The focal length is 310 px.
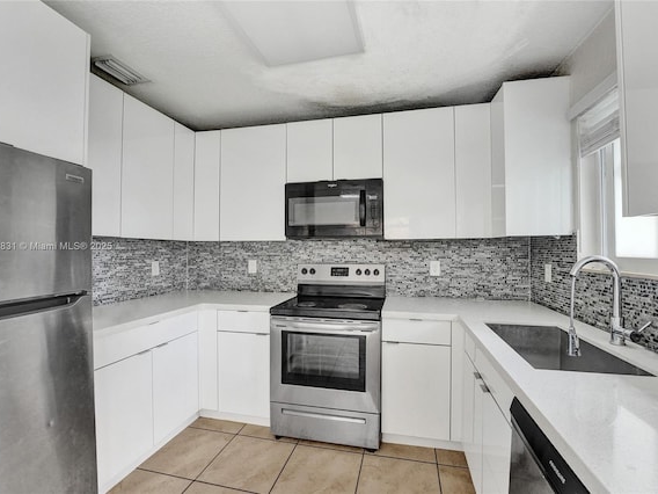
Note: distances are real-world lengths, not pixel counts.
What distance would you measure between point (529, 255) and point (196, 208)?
105 inches

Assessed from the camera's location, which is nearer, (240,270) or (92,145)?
(92,145)

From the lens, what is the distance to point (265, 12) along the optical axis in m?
1.36

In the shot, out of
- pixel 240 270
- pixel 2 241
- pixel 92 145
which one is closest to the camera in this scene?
pixel 2 241

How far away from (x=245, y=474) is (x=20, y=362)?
128 cm

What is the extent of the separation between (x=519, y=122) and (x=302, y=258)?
1807 mm

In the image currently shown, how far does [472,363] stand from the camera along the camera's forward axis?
1.62 meters

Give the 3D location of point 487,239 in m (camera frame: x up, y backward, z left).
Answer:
(0.06, -2.36, -1.21)

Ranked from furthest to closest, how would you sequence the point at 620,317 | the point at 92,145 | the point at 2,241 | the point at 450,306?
the point at 450,306, the point at 92,145, the point at 620,317, the point at 2,241

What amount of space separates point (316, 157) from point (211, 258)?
1.41 m

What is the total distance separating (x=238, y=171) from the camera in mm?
2528

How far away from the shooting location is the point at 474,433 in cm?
155

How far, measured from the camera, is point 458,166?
2.13 m

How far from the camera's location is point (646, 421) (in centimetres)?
73

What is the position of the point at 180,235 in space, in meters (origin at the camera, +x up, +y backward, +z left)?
(0.09, -2.50, 1.19)

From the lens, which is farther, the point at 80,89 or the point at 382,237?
the point at 382,237

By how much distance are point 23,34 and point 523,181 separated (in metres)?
2.41

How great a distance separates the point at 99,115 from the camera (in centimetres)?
179

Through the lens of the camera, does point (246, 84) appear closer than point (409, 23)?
No

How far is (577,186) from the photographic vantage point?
1710mm

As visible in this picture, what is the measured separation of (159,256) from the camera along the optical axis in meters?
2.66

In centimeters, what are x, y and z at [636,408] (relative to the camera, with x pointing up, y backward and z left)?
(-42, -79, -80)

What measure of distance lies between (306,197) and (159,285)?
1480mm
